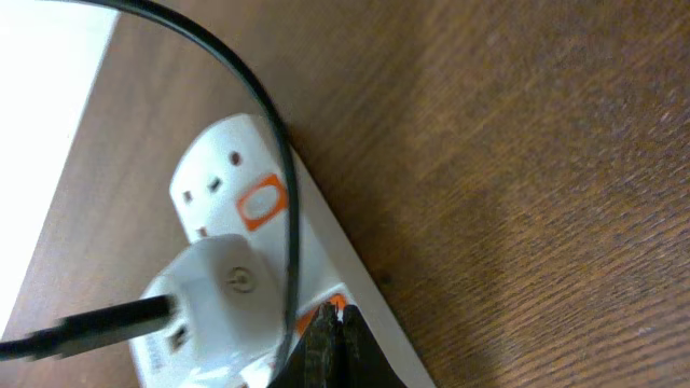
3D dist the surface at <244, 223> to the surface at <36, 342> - 7.2 cm.
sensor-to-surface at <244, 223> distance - 14.5 cm.
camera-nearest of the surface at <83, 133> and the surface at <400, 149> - The surface at <400, 149>.
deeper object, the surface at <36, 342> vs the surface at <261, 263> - The surface at <261, 263>.
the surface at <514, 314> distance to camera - 10.8 cm.
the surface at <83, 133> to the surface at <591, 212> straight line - 40.2 cm.
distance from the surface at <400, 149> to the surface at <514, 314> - 6.7 cm.
